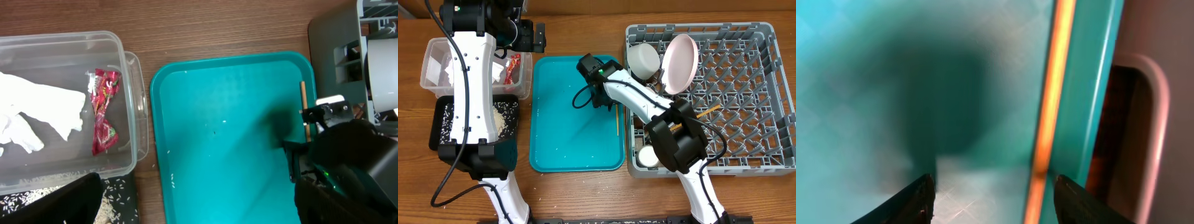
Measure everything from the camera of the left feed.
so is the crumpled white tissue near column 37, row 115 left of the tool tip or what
Yes
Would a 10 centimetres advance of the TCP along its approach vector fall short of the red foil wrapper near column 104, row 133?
Yes
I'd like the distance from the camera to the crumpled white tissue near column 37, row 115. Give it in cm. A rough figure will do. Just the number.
31
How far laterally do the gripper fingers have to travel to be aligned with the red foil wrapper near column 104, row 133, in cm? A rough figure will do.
left by 15
